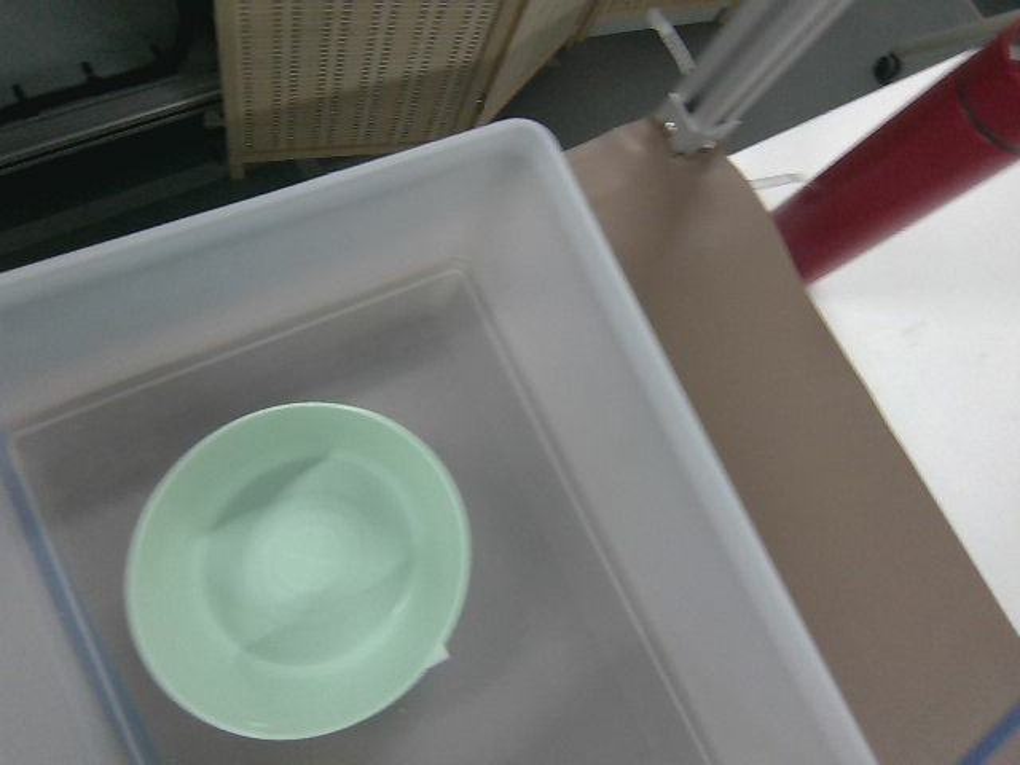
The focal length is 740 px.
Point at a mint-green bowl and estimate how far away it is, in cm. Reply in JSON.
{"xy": [295, 582], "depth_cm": 31.6}
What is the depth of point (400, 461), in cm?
32.6
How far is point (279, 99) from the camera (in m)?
1.098
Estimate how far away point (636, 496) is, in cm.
32.9
